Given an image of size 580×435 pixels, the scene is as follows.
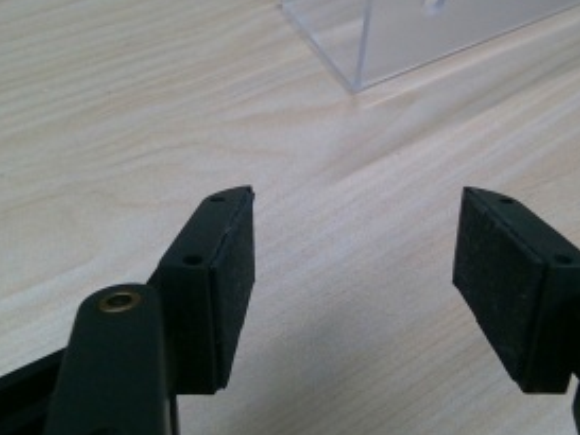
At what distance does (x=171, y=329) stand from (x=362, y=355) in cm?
6.7

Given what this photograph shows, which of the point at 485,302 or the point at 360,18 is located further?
the point at 360,18

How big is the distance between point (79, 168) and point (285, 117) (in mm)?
73

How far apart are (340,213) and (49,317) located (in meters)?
0.091

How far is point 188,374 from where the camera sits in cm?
8.0

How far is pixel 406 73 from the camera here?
18.5cm

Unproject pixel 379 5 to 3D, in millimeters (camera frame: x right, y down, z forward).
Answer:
(29, -69, 148)

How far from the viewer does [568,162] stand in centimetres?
16.2

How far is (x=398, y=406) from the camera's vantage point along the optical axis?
0.121m

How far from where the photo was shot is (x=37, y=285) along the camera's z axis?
14.0cm

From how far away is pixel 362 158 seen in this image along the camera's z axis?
163mm

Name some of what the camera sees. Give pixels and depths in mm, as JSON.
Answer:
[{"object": "rack", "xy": [430, 24], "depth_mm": 168}]

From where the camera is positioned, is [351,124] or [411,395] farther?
[351,124]

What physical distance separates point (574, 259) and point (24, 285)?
142mm

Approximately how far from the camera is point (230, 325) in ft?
0.274

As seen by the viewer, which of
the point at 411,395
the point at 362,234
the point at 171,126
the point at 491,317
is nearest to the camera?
the point at 491,317

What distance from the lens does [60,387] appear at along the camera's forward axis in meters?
0.058

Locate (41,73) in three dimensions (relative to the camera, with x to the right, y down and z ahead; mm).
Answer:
(-94, -55, 185)
